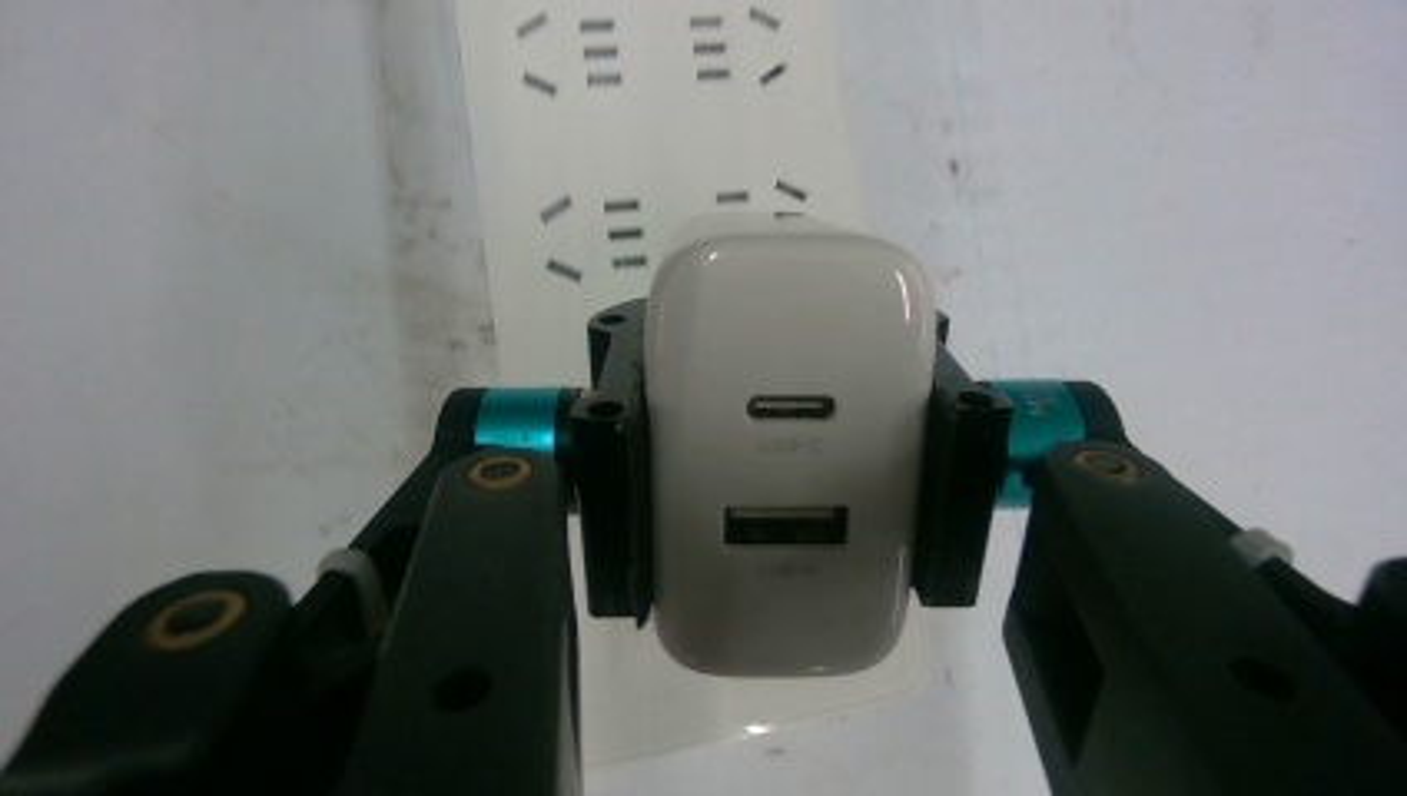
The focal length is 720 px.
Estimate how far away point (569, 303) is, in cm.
15.6
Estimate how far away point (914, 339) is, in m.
0.07
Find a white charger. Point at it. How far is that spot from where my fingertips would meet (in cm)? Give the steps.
Where the fingertips would meet: at (759, 439), depth ≈ 11.2 cm
White charger: at (788, 316), depth ≈ 7.2 cm
Forward = object depth − fingertip depth = 7.2 − 11.2 = -4.0 cm
Right of the fingertips ≈ 0.0 cm
Down from the fingertips ≈ -1.5 cm
Straight-line distance = √(forward² + right² + down²) = √((-4.0)² + 0.0² + (-1.5)²) = 4.3 cm
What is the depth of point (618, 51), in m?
0.16
